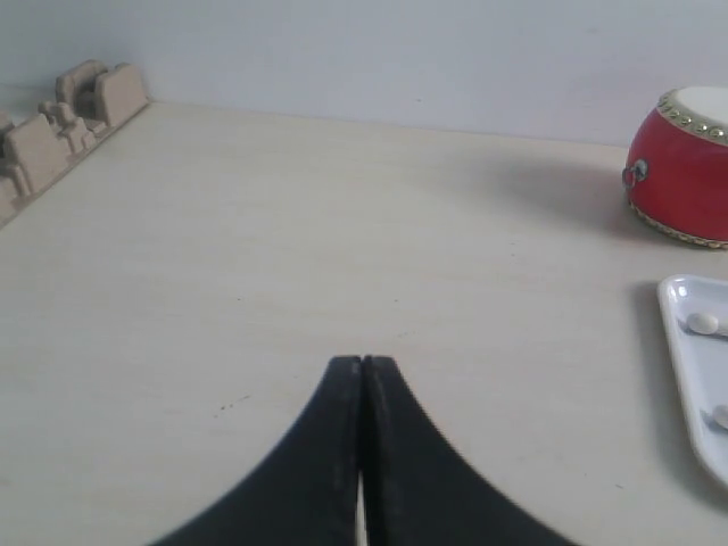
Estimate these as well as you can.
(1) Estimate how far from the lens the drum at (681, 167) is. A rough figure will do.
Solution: 46cm.
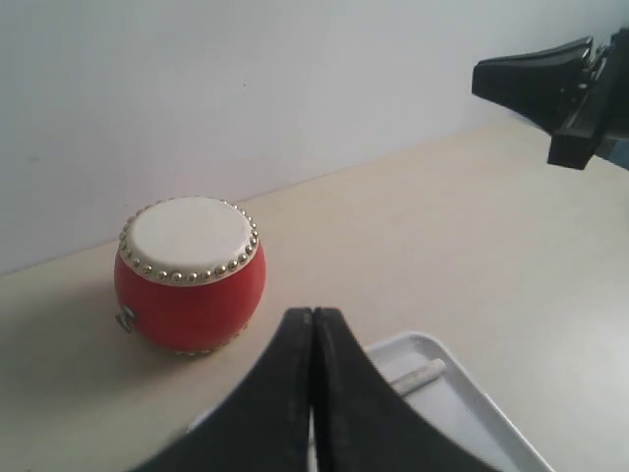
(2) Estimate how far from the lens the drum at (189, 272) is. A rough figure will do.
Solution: 41cm.
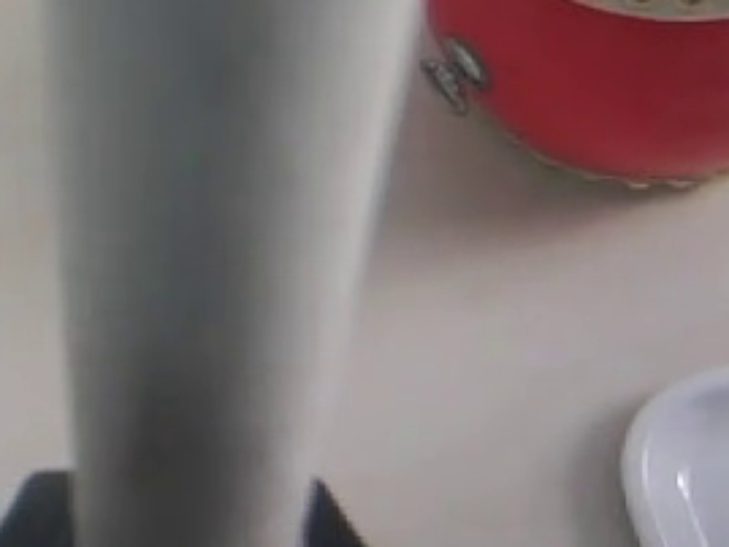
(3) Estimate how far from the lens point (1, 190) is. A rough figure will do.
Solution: 45cm.
